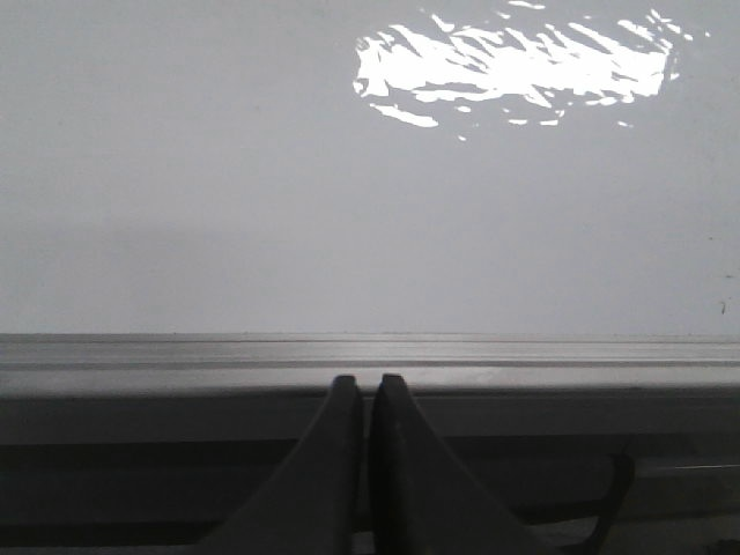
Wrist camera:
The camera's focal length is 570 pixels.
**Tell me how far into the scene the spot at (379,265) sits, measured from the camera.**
198 millimetres

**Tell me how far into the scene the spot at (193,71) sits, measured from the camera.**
203 millimetres

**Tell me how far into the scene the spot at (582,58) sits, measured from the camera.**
218 millimetres

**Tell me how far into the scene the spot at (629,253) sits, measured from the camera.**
207 millimetres

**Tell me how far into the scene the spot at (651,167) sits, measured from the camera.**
213 millimetres

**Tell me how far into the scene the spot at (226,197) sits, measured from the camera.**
197 millimetres

